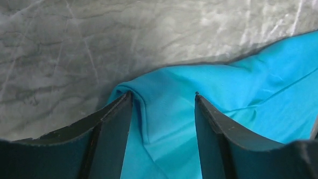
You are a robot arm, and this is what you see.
- In this wrist-cam shot, is the teal cloth near (258,83) on the left or the right side of the fingers?
- Right
- What's the approach-axis offset to the teal cloth near (258,83) from the fingertips? Give it in inches.
- ~3.1 in
